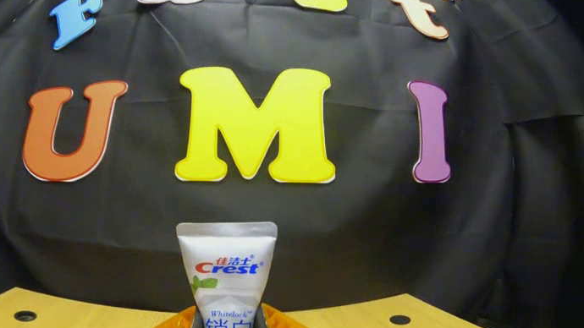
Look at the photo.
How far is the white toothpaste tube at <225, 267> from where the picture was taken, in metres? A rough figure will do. 0.12 metres
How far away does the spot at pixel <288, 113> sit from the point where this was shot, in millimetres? 582 millimetres
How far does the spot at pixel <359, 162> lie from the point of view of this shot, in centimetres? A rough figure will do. 60 centimetres
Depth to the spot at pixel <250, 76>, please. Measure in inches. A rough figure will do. 23 inches
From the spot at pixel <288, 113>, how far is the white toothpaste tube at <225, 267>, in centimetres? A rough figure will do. 50 centimetres
